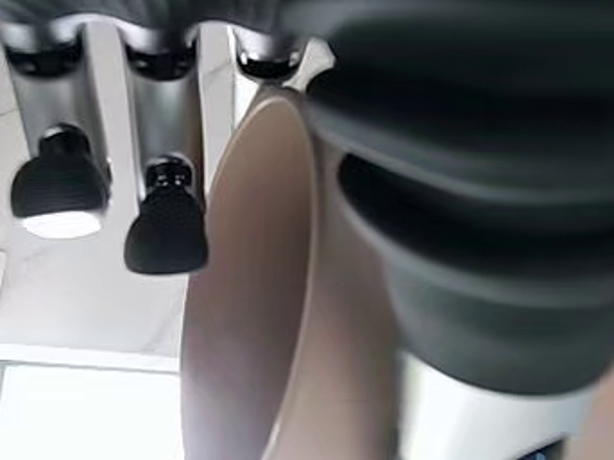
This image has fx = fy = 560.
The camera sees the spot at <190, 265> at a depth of 0.117 metres.
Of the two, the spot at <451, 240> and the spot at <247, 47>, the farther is the spot at <247, 47>.
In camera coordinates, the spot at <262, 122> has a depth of 0.144 metres.
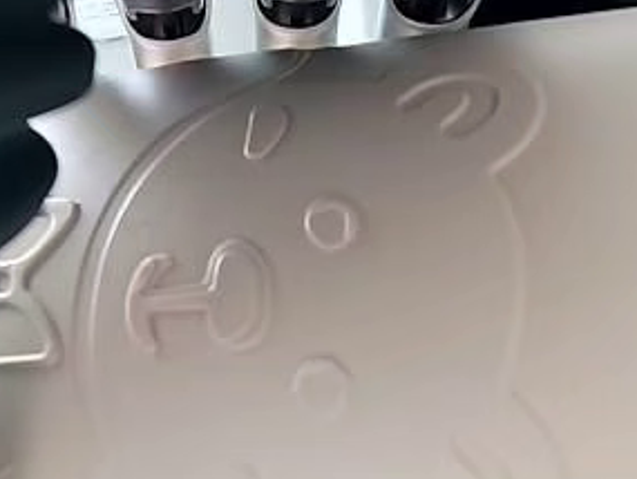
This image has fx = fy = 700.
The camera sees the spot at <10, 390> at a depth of 0.088 metres.
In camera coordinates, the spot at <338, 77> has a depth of 0.094 metres.
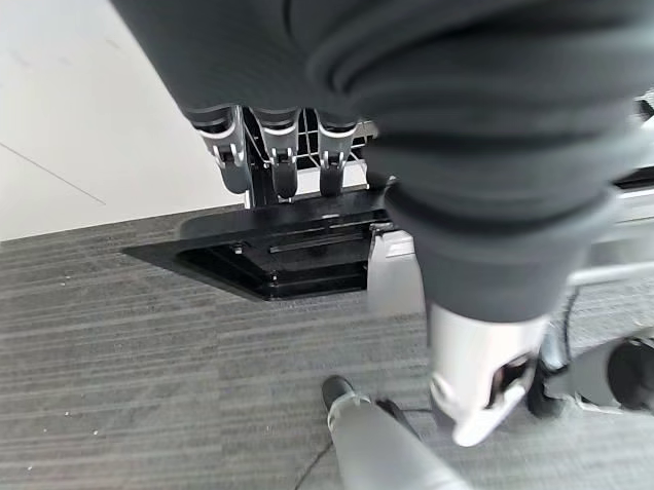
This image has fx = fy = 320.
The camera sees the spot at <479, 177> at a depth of 0.048 metres.
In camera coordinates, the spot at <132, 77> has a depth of 0.434 metres.
